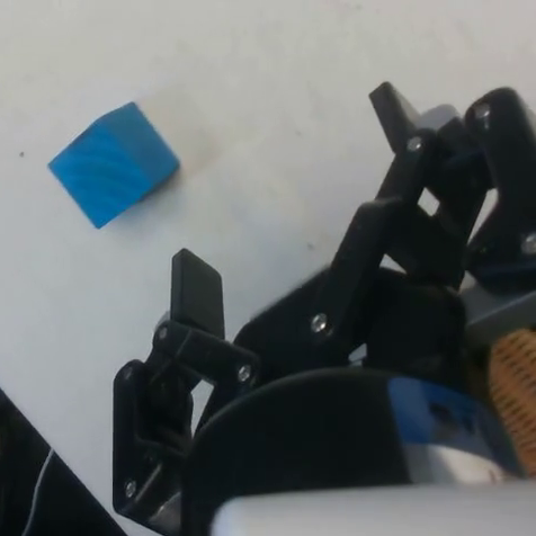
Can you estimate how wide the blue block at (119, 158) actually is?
0.066 m
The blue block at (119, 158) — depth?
0.389 m
